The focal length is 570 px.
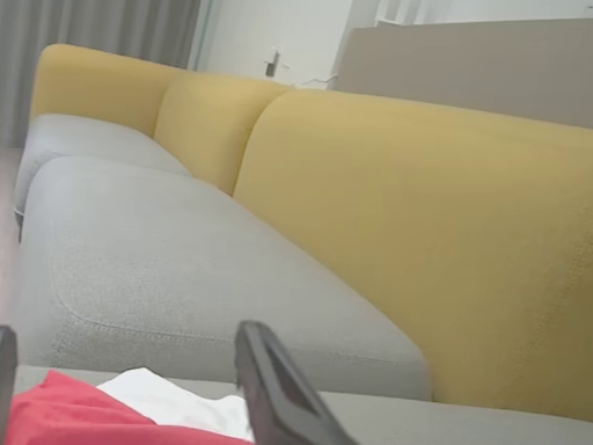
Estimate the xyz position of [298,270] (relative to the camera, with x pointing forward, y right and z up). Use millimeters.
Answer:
(1019, 1, -83)

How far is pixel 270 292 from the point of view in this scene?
85.0 cm

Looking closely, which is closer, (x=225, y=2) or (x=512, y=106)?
(x=512, y=106)

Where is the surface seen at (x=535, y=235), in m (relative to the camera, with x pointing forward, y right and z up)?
(0.847, 0.297, -0.022)

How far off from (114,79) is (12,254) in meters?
1.391

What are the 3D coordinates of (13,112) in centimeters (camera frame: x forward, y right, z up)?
(342.7, -178.7, 74.0)

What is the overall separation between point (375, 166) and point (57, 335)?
737mm

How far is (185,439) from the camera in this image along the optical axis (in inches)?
12.90

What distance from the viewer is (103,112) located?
2799mm

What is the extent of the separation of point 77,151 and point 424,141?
104.6cm

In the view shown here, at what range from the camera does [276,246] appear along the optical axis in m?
1.143

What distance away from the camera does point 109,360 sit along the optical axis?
62.3 cm

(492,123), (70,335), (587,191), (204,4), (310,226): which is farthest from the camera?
(204,4)

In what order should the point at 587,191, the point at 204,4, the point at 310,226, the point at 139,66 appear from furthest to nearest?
1. the point at 204,4
2. the point at 139,66
3. the point at 310,226
4. the point at 587,191

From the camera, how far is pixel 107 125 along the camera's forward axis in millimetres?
2528

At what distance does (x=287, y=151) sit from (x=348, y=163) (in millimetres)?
306

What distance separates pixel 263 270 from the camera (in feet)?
3.089

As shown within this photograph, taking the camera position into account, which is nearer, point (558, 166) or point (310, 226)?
point (558, 166)

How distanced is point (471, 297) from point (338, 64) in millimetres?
1358

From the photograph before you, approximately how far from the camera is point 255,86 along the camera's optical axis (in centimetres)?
195.3

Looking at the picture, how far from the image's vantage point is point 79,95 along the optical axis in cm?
274.6

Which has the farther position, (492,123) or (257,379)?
(492,123)

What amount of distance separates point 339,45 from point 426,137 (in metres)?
1.064
